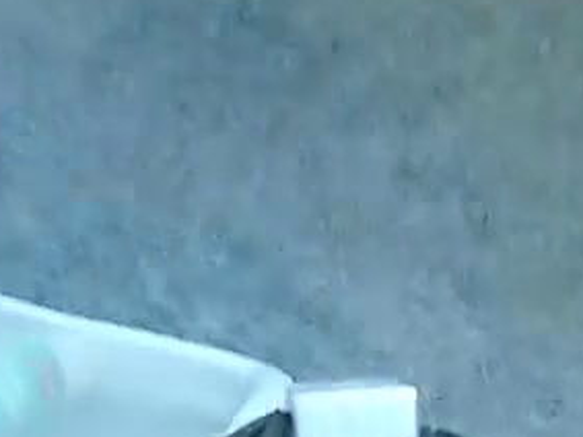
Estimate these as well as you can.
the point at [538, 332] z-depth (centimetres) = 29.2
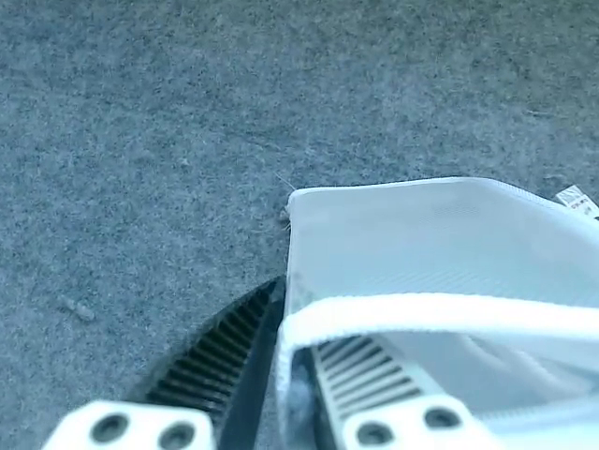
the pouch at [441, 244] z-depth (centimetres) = 26.7
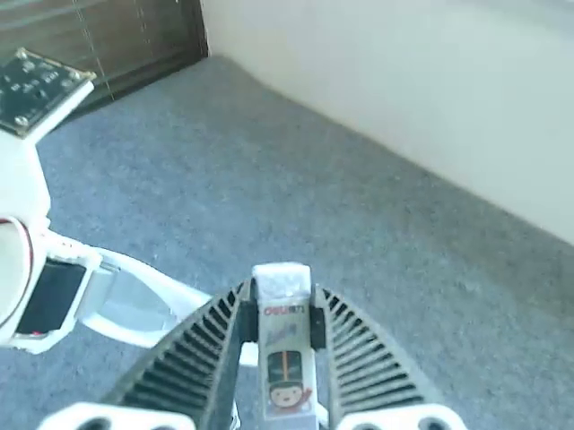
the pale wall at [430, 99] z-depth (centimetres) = 47.1
